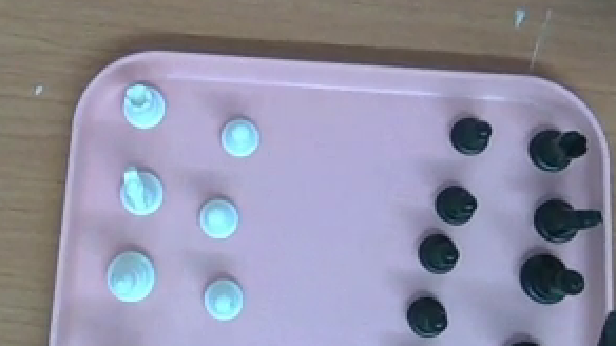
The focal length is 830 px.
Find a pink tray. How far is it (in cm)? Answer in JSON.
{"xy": [336, 188], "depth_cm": 34.4}
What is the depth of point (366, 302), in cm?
33.4
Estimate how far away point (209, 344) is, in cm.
33.2
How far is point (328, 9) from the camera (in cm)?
36.3
